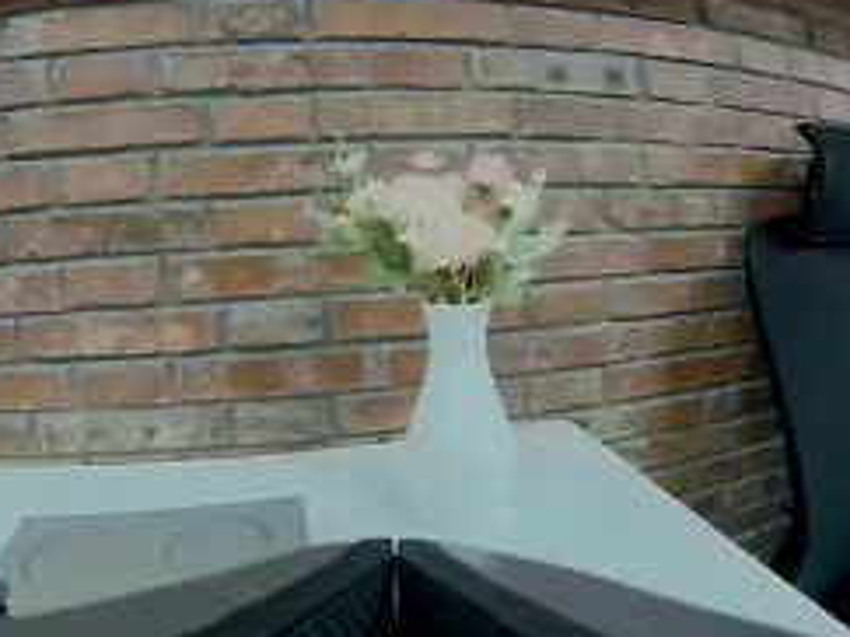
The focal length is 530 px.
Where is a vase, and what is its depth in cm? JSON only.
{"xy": [456, 439], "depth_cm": 42.6}
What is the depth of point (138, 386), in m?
0.554
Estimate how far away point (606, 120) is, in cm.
62.9
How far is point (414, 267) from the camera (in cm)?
41.2
